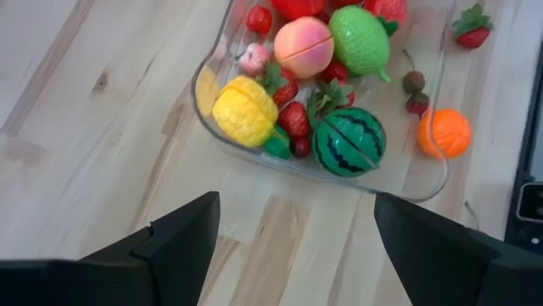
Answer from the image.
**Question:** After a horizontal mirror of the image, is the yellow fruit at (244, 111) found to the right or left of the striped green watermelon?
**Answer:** Right.

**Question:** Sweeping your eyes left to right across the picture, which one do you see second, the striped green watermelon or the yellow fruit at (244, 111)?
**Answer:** The striped green watermelon.

